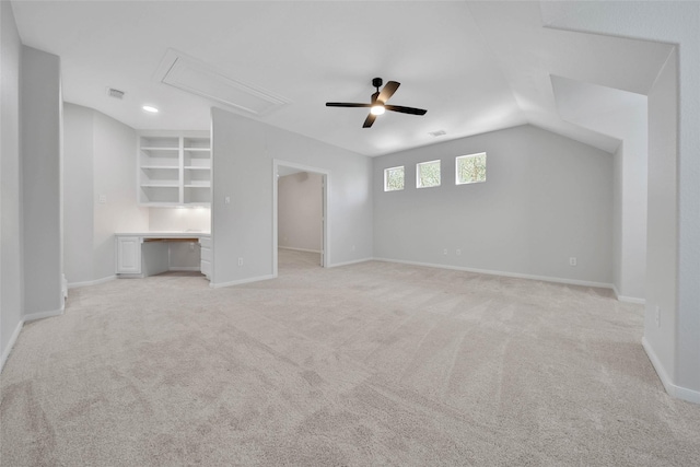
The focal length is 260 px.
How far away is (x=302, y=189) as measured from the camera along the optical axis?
30.2ft

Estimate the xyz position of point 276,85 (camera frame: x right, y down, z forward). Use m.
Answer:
(-0.96, -1.91, 3.39)

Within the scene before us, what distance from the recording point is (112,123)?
14.5 feet

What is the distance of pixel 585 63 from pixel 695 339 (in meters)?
2.05

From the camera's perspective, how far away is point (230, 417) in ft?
4.29

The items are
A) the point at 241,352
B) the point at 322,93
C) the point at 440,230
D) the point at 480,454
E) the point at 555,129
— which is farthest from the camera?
the point at 440,230

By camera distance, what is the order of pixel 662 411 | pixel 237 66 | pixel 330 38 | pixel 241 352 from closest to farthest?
pixel 662 411
pixel 241 352
pixel 330 38
pixel 237 66

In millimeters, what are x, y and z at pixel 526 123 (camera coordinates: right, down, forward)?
(3136, -1961, 4648)

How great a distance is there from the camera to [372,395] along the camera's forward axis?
4.88 ft

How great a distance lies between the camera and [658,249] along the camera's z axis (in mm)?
1738

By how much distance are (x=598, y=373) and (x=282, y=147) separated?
16.6 feet

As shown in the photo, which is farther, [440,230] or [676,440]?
[440,230]

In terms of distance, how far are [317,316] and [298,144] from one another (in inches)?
146

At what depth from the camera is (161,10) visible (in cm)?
217

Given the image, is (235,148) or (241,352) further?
(235,148)

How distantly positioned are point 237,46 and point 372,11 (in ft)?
4.50

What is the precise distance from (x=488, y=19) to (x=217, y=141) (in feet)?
12.4

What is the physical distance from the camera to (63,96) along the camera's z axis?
146 inches

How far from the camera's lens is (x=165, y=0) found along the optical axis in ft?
6.80

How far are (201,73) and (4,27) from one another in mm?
1445

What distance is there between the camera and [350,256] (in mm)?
6516

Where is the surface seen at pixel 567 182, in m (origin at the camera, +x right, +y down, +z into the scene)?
(3.59, -0.85, 4.33)

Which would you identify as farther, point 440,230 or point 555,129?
point 440,230
